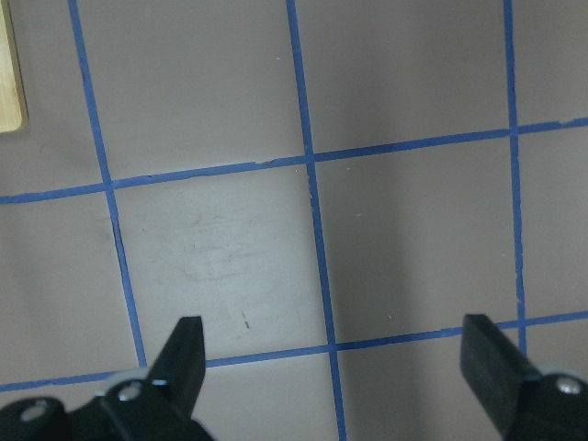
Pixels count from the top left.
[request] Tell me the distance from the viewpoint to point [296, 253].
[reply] 52 cm.
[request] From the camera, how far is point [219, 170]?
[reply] 50 cm.
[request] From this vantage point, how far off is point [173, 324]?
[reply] 53 cm.
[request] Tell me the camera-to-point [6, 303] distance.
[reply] 53 cm.
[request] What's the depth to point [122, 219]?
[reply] 51 cm.
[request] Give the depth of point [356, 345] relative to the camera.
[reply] 54 cm.
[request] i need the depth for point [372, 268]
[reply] 53 cm.
